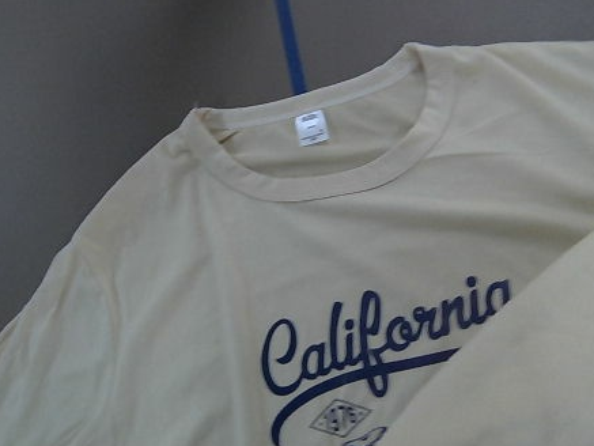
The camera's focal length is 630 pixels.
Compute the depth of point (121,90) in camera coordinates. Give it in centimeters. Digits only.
49.0
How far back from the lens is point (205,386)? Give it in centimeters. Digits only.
41.8
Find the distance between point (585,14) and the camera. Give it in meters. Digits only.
0.412
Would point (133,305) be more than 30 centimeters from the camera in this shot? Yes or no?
yes
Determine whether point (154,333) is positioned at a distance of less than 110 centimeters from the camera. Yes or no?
yes
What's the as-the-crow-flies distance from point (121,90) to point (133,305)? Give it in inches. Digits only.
6.7
